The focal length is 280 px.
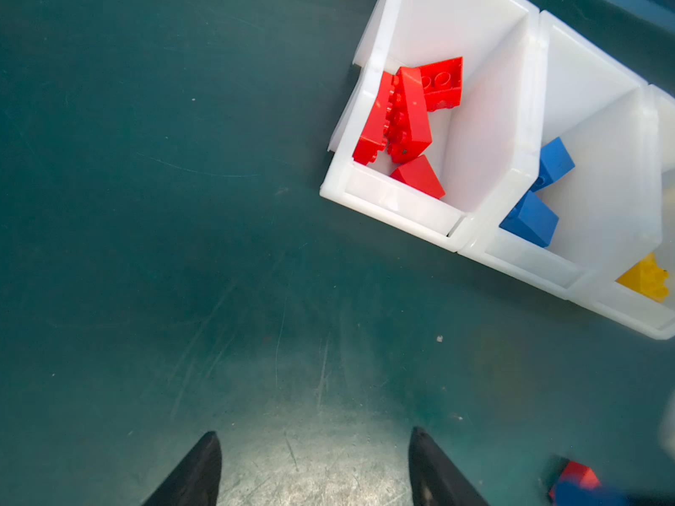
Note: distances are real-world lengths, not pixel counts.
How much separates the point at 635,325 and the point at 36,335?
1.558 feet

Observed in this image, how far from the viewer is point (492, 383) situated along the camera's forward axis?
0.824 feet

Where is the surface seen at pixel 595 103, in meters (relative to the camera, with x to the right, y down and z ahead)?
(0.240, -0.131, 0.290)

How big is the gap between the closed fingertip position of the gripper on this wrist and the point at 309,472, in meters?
0.13

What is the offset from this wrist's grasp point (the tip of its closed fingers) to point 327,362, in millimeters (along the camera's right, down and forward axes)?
(-1, 23, 114)

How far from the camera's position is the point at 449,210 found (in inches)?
8.62

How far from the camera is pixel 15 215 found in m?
0.16

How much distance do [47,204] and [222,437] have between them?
181mm

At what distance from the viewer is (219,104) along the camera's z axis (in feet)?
0.72

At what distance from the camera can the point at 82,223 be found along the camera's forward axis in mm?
173

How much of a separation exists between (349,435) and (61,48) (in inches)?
13.01

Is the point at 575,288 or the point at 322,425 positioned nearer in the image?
the point at 322,425

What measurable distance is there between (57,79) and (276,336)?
22.7cm

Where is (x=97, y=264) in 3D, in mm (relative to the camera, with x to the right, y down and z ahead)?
(-156, 7, 171)

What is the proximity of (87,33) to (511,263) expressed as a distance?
36.3cm

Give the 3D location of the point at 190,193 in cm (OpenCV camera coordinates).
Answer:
(-10.7, -4.0, 19.9)

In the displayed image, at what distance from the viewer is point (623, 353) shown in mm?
309

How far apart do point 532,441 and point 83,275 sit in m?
0.37

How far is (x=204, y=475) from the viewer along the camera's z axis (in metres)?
0.07

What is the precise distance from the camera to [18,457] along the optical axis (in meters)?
0.14

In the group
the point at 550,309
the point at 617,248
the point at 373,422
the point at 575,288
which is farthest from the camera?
the point at 550,309

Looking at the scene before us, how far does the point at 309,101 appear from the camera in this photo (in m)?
0.25

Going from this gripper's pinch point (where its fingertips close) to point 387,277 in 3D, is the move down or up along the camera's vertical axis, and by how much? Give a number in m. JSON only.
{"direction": "up", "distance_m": 0.034}

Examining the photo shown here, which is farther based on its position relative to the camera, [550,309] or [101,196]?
[550,309]

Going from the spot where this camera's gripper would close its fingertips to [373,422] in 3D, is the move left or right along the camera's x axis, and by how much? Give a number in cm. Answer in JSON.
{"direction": "right", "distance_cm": 3.4}

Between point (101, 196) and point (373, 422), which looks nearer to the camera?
point (101, 196)

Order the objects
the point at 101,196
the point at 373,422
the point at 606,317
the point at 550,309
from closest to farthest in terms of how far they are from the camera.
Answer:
the point at 101,196
the point at 373,422
the point at 550,309
the point at 606,317
